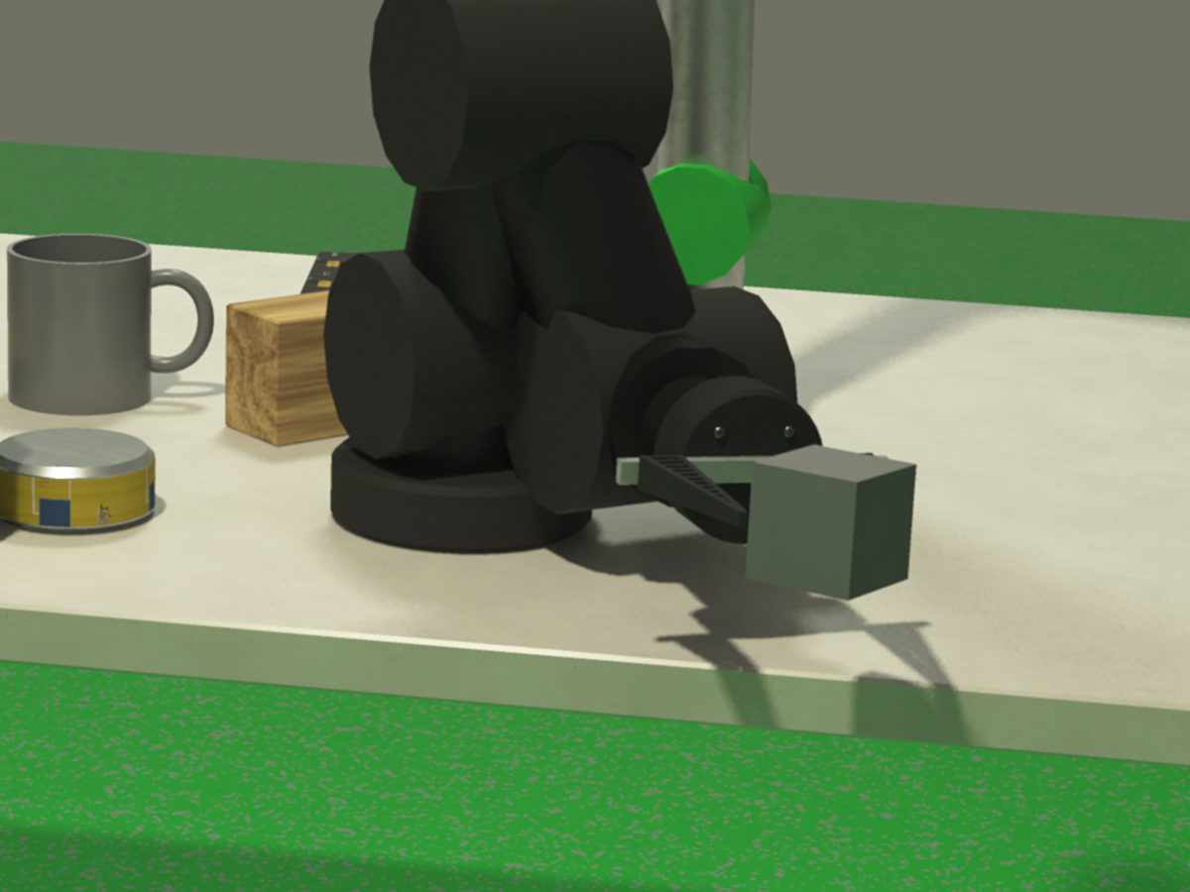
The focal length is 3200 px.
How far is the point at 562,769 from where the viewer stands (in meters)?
3.189

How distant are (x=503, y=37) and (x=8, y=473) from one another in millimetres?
344

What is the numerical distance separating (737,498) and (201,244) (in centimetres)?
411.3

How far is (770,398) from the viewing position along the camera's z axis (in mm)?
1470

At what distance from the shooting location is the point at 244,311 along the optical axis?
71.08 inches

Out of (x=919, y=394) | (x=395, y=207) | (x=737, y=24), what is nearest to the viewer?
(x=737, y=24)

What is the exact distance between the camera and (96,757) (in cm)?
316.8

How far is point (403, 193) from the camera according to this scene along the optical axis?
19.720ft

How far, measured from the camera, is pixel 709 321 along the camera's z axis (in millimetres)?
1597

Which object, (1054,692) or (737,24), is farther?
(737,24)

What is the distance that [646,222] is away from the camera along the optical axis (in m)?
1.577

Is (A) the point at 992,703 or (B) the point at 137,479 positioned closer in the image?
(A) the point at 992,703

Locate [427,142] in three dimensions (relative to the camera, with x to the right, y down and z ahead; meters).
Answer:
(-0.081, -0.147, 1.551)

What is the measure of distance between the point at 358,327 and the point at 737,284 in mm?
273

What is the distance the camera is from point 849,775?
3.205 meters

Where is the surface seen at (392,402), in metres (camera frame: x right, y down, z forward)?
(-0.102, -0.022, 1.614)

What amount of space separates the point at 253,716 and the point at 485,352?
68.78 inches
